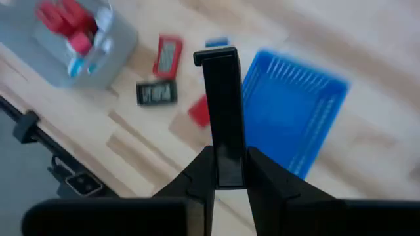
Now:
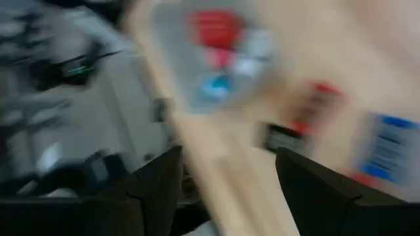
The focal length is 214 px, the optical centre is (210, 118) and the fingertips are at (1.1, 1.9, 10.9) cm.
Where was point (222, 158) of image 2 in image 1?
[113, 134]
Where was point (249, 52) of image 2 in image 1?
[100, 29]
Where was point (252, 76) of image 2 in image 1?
[107, 48]
